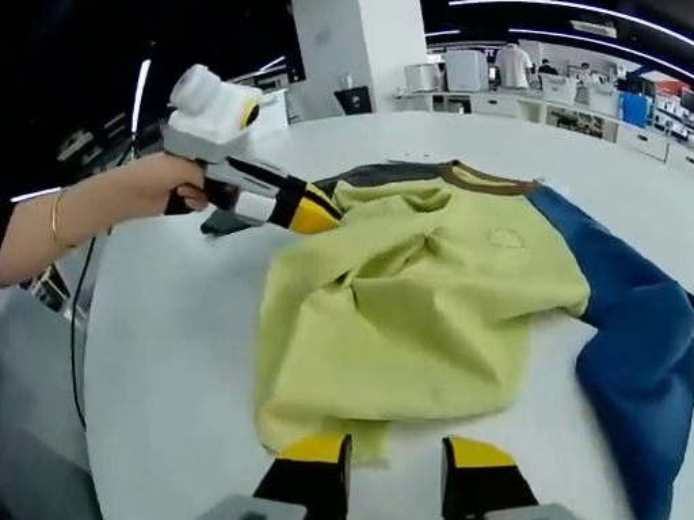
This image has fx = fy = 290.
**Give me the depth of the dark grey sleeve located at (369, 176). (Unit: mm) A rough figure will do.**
391

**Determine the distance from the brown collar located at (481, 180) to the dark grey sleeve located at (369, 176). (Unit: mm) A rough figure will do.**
153

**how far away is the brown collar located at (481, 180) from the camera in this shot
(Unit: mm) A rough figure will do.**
328

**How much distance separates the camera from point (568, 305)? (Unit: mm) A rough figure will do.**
141

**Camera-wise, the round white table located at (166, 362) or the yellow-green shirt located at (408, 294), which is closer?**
yellow-green shirt

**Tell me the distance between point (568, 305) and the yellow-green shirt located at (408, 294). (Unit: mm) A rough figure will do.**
108

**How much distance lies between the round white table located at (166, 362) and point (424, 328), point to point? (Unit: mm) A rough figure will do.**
213

